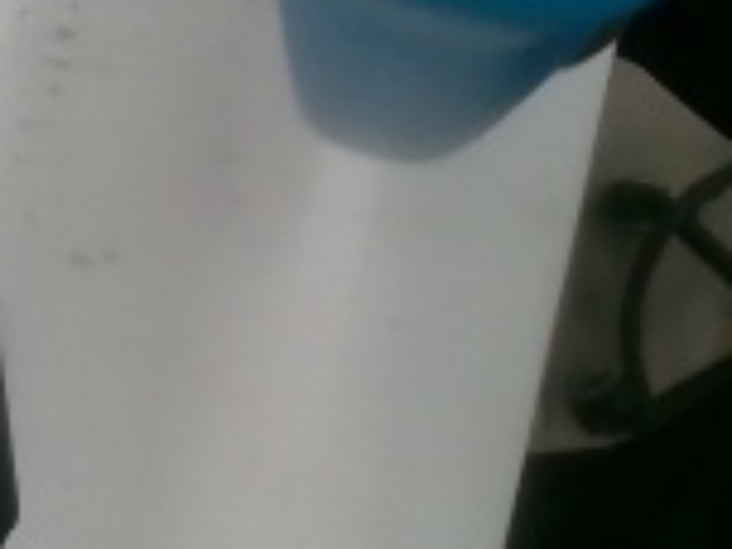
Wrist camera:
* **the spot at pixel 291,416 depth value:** 359mm
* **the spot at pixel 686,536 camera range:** 467mm
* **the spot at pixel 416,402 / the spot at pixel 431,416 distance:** 7mm
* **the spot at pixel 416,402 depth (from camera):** 363mm
